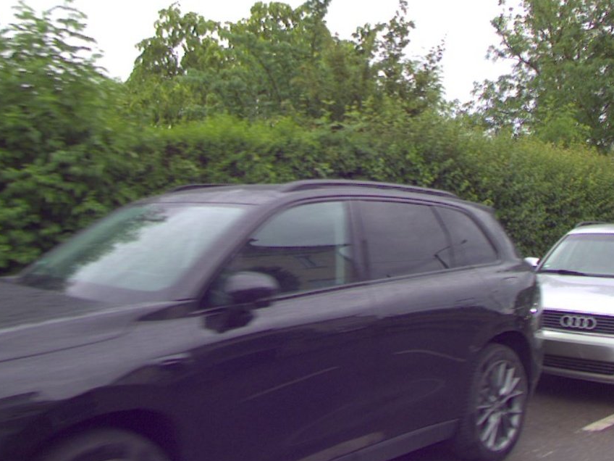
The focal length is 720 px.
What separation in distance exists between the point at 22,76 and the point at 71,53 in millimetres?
705

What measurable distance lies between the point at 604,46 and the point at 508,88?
15.6 m

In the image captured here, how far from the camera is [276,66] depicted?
13.3 m

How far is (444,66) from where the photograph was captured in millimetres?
13273

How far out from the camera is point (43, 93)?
236 inches

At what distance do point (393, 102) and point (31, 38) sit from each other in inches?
250

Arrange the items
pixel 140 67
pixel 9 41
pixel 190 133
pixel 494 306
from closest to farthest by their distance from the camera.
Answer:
pixel 494 306
pixel 9 41
pixel 190 133
pixel 140 67

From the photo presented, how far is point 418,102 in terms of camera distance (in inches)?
467

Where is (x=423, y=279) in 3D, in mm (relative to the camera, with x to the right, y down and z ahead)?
(650, 261, 4076)

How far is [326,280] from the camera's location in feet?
13.4

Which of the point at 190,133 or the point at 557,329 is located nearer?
the point at 557,329

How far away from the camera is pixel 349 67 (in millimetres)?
12017

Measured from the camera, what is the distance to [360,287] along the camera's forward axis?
11.8 ft

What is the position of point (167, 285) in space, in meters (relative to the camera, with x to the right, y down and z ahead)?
(-0.60, 0.22, 3.04)

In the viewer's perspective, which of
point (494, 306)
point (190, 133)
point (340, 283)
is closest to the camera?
point (340, 283)

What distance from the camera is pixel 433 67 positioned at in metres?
12.4

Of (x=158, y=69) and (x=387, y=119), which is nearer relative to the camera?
(x=387, y=119)

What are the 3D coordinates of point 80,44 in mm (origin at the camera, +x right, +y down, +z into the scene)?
(-2154, -1688, 6673)

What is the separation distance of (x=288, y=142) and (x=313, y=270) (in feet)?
15.2

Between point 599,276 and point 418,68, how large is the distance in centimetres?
689

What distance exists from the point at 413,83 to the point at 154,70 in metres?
14.0

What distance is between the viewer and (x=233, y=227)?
129 inches

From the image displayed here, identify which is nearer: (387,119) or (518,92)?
(387,119)
